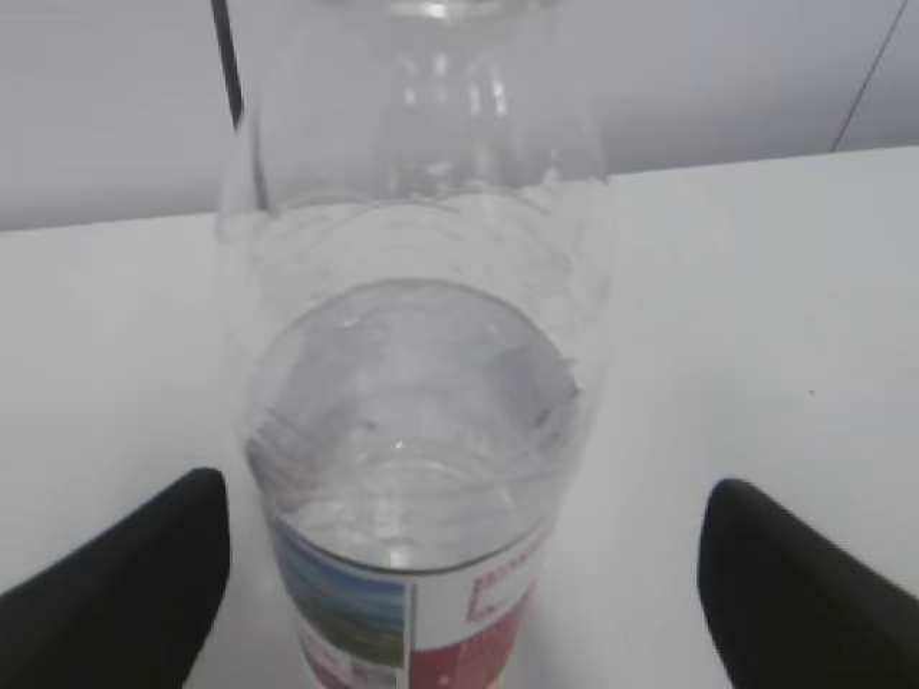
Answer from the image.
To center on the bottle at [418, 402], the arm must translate left.
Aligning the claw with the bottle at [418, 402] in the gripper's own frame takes 20 mm left and 62 mm down.
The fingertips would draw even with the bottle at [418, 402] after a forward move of 156 mm.
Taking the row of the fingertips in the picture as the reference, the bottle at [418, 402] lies above it.
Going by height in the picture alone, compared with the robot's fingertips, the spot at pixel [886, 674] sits lower.
